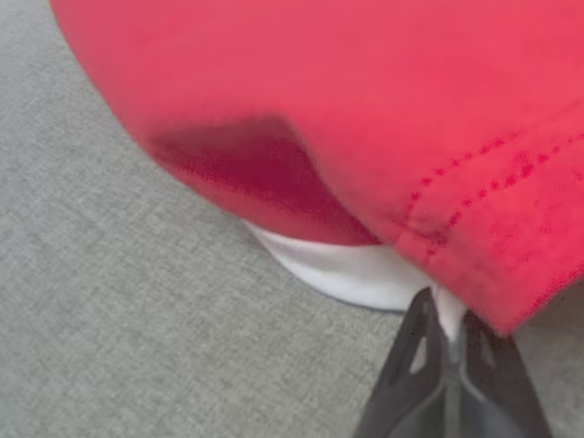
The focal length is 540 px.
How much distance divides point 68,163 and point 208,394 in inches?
4.07

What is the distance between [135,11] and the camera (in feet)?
0.441

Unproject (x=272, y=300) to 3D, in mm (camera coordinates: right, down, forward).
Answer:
(-4, 17, 115)

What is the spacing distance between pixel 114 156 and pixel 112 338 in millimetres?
65

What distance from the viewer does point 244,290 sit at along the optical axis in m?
0.120

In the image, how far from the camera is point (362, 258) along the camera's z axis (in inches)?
4.07

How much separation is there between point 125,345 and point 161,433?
0.97 inches

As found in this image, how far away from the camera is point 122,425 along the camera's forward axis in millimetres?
113

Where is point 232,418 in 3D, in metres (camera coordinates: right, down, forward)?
(-0.011, 0.036, 0.102)

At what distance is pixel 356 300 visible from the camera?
0.344 ft

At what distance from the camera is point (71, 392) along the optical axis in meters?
0.125

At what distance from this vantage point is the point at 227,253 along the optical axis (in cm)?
13.0

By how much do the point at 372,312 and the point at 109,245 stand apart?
7.6 centimetres

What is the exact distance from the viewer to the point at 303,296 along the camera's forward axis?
0.112 metres

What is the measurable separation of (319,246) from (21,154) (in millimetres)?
131

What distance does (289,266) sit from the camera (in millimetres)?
117

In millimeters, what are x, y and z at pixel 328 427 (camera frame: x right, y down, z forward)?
(6, 35, 91)
